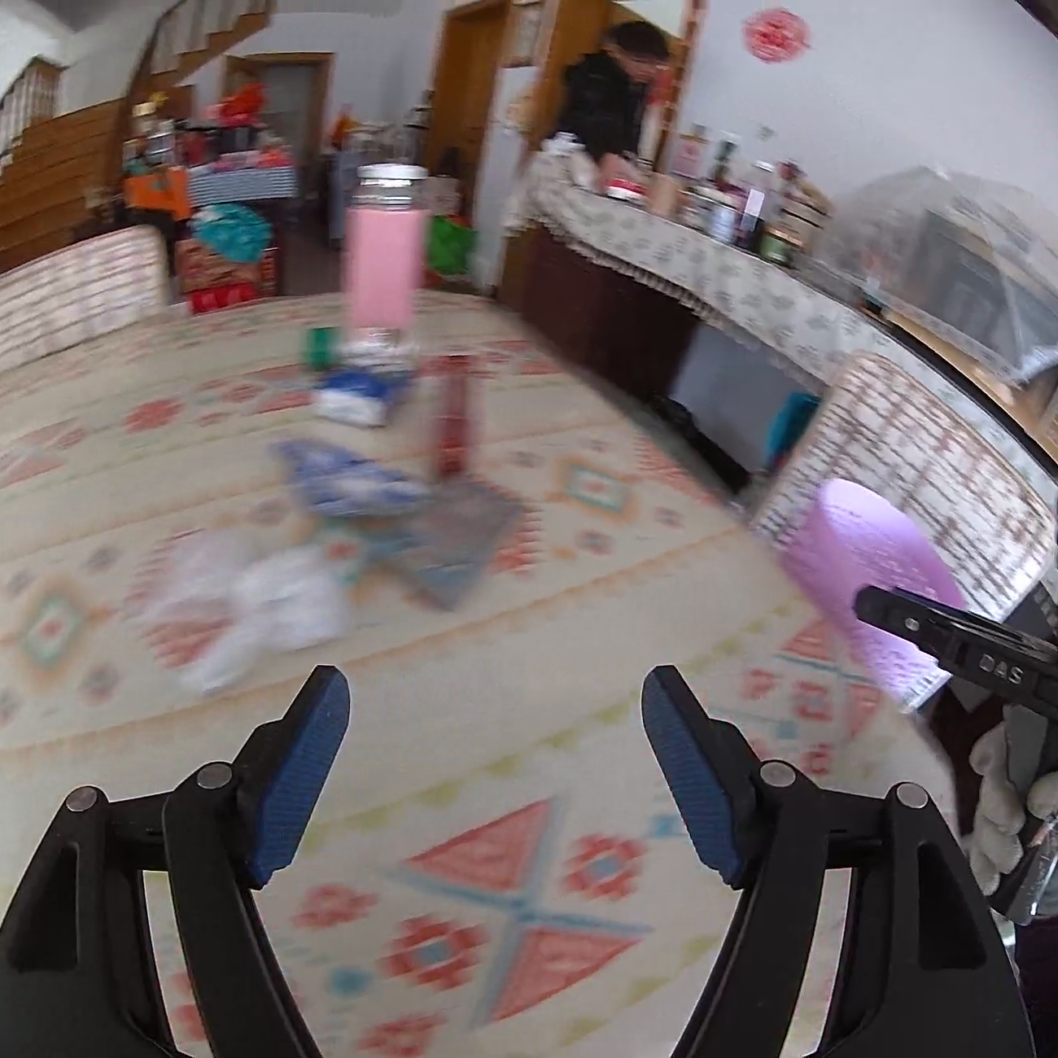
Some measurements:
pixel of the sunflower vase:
Not visible.
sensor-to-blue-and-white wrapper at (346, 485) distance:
256 millimeters.
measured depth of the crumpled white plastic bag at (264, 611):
212 millimeters.
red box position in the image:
(452, 424)
